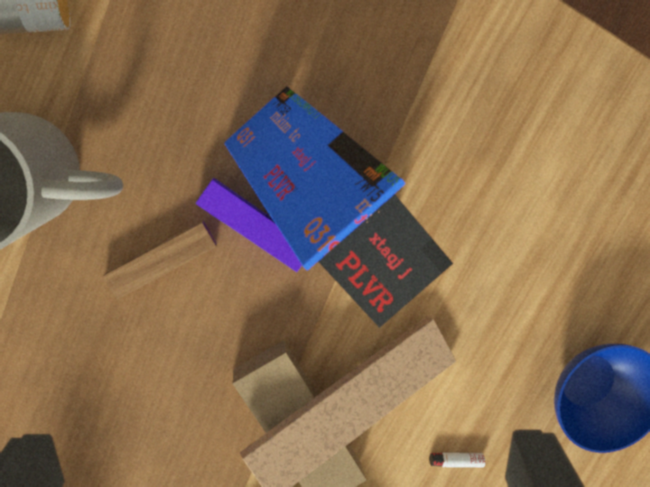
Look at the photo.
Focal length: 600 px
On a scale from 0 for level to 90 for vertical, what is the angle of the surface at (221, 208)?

0°

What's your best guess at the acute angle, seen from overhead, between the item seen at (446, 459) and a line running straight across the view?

6°

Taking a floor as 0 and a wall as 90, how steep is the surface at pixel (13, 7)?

3°

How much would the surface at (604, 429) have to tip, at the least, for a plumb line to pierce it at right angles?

56°

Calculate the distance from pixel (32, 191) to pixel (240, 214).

13.3 cm

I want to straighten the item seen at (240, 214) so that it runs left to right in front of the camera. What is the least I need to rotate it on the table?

37°

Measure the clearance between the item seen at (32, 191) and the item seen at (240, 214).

4.9 cm

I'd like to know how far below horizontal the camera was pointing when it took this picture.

75°

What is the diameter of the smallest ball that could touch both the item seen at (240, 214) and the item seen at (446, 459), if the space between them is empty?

19.1 cm

